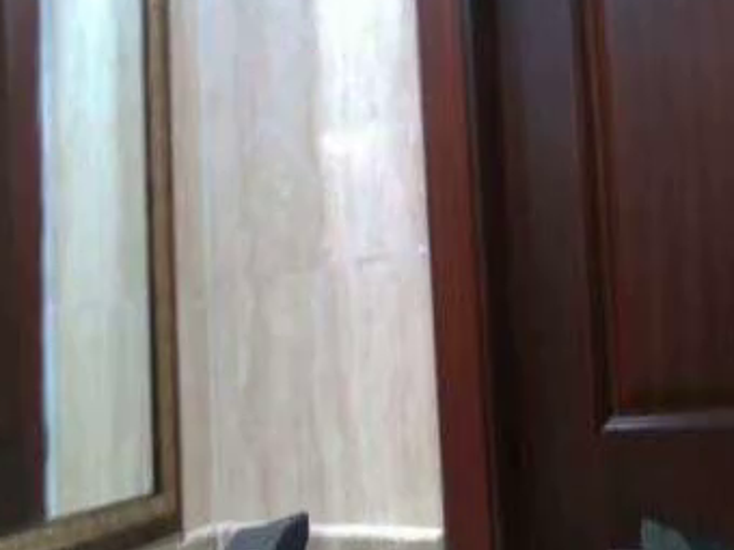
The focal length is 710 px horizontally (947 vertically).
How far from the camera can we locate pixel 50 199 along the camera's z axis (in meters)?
1.294

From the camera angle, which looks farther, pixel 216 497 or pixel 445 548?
pixel 216 497

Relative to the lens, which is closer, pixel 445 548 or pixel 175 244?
pixel 445 548

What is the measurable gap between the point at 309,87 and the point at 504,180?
1.010 feet

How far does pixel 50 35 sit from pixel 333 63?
1.875 ft

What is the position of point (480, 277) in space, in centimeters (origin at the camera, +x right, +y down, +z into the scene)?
(14.9, 0.2, 92.0)

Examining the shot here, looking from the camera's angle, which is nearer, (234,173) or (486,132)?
(486,132)

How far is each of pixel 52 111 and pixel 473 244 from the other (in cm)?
80.8

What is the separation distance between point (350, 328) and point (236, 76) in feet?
1.188

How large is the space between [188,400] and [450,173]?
0.470 meters

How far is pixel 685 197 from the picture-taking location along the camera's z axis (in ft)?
2.951

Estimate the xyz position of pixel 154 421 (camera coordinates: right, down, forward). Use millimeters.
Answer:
(-291, 153, 1005)

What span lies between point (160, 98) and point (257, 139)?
146 mm

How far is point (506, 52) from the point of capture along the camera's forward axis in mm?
1026

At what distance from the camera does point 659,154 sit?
0.918 metres

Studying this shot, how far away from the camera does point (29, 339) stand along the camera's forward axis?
129.4 centimetres

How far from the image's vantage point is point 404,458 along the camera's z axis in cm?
96.7

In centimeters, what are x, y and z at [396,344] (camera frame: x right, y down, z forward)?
(4.2, 7.2, 98.3)

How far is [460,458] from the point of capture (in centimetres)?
90.7

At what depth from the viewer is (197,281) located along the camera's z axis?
3.690 feet

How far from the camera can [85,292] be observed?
49.18 inches
